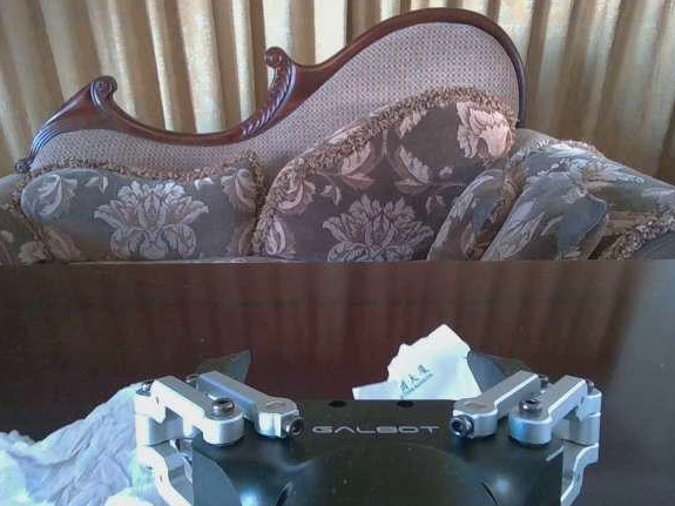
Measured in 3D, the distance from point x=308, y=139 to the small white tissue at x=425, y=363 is 1.31 m.
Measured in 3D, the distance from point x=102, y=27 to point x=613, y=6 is 2.12 m.
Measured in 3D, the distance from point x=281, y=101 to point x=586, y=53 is 1.40 m.
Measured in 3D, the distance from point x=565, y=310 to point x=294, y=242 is 1.02 m.
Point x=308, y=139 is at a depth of 1.47 m.
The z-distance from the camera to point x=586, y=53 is 1.98 m.
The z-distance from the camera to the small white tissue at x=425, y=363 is 0.25 m.
